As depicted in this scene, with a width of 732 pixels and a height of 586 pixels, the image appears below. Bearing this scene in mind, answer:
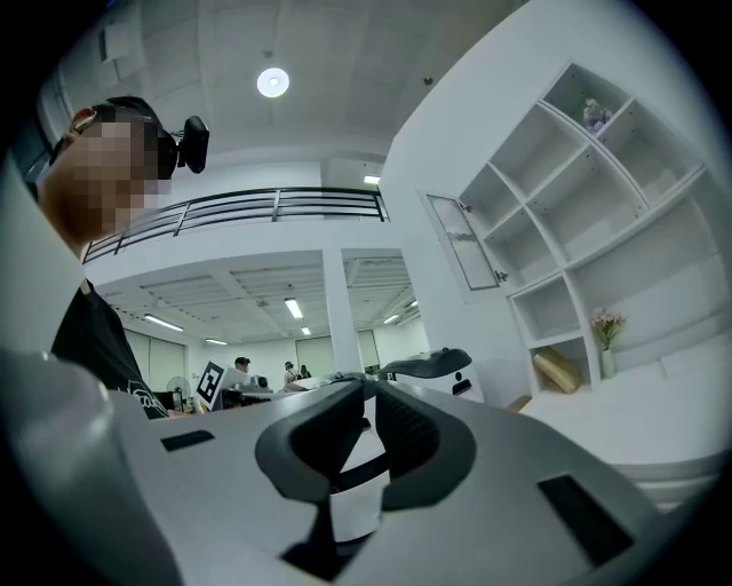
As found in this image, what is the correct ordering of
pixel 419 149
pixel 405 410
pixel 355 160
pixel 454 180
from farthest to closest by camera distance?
pixel 355 160 > pixel 419 149 > pixel 454 180 > pixel 405 410

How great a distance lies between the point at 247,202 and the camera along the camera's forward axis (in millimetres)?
2187

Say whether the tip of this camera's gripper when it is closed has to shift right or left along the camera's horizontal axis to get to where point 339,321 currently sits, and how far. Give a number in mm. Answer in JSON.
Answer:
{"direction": "left", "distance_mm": 280}

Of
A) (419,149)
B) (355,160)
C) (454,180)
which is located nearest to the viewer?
(454,180)

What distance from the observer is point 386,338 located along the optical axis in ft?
21.95

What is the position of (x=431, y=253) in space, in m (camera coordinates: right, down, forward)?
(0.645, -0.396, 1.645)

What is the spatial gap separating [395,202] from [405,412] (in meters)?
2.58

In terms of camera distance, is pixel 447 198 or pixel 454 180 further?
pixel 454 180

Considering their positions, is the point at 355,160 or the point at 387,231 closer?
the point at 387,231

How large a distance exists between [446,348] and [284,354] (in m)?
6.61

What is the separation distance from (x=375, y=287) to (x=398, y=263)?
0.91 m

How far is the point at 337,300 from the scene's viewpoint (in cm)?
178.7

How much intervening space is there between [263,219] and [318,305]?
2.44 meters

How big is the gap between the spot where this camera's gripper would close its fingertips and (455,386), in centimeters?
107.4

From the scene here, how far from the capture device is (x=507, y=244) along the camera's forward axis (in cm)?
86.1

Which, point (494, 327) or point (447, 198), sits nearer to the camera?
point (447, 198)

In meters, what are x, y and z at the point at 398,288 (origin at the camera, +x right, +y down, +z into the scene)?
(0.734, -0.095, 4.011)

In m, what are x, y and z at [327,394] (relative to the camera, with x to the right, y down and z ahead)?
(-0.023, 0.058, 0.089)

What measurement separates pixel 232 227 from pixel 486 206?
2.65 meters

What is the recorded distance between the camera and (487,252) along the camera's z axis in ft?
2.55

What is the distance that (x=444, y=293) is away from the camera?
1532 millimetres

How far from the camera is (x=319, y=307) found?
4344mm

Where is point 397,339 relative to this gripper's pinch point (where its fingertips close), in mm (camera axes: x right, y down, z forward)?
(1206, 1795, 6587)

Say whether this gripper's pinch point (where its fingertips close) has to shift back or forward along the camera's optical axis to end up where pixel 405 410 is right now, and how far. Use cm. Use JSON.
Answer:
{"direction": "back", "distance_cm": 3.1}

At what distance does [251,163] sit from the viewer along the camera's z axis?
2.86 m

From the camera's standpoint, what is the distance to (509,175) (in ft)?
2.23

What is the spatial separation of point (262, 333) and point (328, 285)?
513.3 cm
